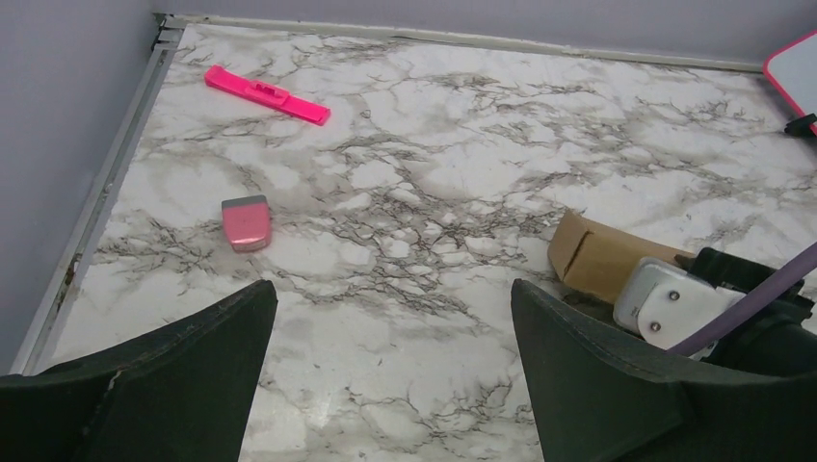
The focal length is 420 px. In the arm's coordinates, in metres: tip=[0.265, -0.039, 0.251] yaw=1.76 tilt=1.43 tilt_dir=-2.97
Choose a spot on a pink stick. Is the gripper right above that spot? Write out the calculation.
Pink stick: at (267, 92)
Where the gripper would land: (372, 407)
Offset right in the picture ~ -0.143 m
Offset up in the picture ~ 0.355 m
Picture right, in the arm's axes = (cos(yaw), sin(yaw)) = (cos(1.76), sin(1.76)) = (-0.188, 0.982)
Picture up, in the arm's axes = (-sin(yaw), cos(yaw)) = (-0.982, -0.188)
Move = offset right * picture right + offset up * picture up = -0.143 * (-0.188, 0.982) + 0.355 * (-0.982, -0.188) = (-0.322, -0.207) m
Goal = tip + move = (0.265, -0.039) + (-0.322, -0.207) = (-0.057, -0.246) m
Distance to move = sqrt((-0.322)**2 + (-0.207)**2) = 0.383 m
Lined up (within 0.02 m)? 0.383 >= 0.02, so no
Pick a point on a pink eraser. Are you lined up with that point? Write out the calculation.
Pink eraser: at (247, 221)
Where the gripper would land: (372, 407)
Offset right in the picture ~ -0.129 m
Offset up in the picture ~ 0.164 m
Picture right, in the arm's axes = (cos(yaw), sin(yaw)) = (cos(1.76), sin(1.76)) = (-0.188, 0.982)
Picture up, in the arm's axes = (-sin(yaw), cos(yaw)) = (-0.982, -0.188)
Move = offset right * picture right + offset up * picture up = -0.129 * (-0.188, 0.982) + 0.164 * (-0.982, -0.188) = (-0.137, -0.158) m
Goal = tip + move = (0.265, -0.039) + (-0.137, -0.158) = (0.128, -0.197) m
Distance to move = sqrt((-0.137)**2 + (-0.158)**2) = 0.209 m
Lined up (within 0.02 m)? 0.209 >= 0.02, so no
